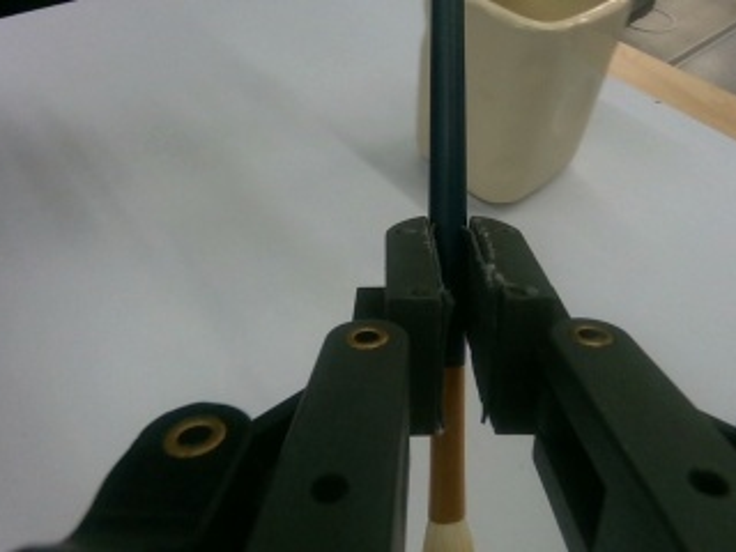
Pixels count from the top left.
The depth of point (x=134, y=355) exceeds that of the dark pencil at (x=445, y=127) by 12.8 cm.
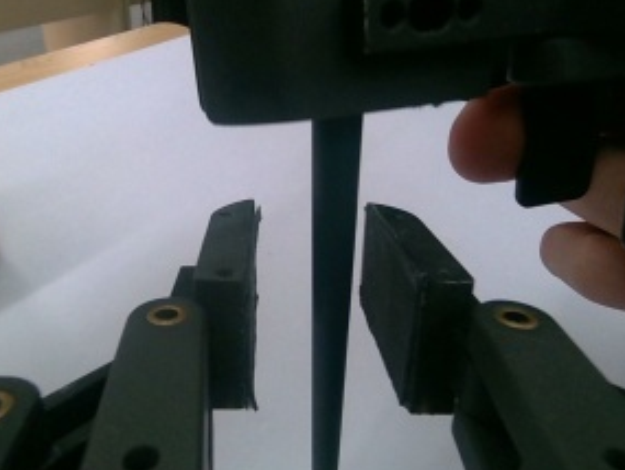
The depth of point (x=51, y=323) exceeds that of point (x=483, y=464) by 14.1 cm.
